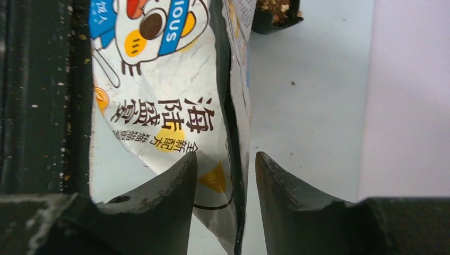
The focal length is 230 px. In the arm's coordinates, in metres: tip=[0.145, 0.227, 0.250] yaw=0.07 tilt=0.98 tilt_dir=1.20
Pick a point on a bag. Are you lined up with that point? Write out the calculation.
Bag: at (169, 69)
Where the gripper would land if lowered straight down: (142, 135)
Offset right in the picture ≈ -0.023 m (measured parallel to the ground, though from here the point appears right of the landing spot)
Offset up in the picture ≈ 0.061 m
Picture right, in the arm's axes = (cos(yaw), sin(yaw)) = (cos(0.07), sin(0.07)) = (0.998, 0.070)
Picture up, in the arm's axes = (-sin(yaw), cos(yaw)) = (-0.070, 0.998)
Move = offset right × picture right + offset up × picture up = -0.023 × (0.998, 0.070) + 0.061 × (-0.070, 0.998) = (-0.027, 0.059) m
Goal = tip + move = (0.145, 0.227) + (-0.027, 0.059) = (0.118, 0.286) m
Length of the move = √((-0.027)² + 0.059²) = 0.065 m
Lined up (within 0.02 m)? 0.065 ≥ 0.02, so no
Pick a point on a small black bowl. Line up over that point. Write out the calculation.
Small black bowl: at (263, 27)
Where the gripper would land if lowered straight down: (142, 135)
Offset right in the picture ≈ 0.200 m
Offset up in the picture ≈ 0.189 m
Picture right, in the arm's axes = (cos(yaw), sin(yaw)) = (cos(0.07), sin(0.07)) = (0.998, 0.070)
Picture up, in the arm's axes = (-sin(yaw), cos(yaw)) = (-0.070, 0.998)
Move = offset right × picture right + offset up × picture up = 0.200 × (0.998, 0.070) + 0.189 × (-0.070, 0.998) = (0.186, 0.203) m
Goal = tip + move = (0.145, 0.227) + (0.186, 0.203) = (0.331, 0.430) m
Length of the move = √(0.186² + 0.203²) = 0.275 m
Lined up before the move (within 0.02 m)? 0.275 ≥ 0.02, so no
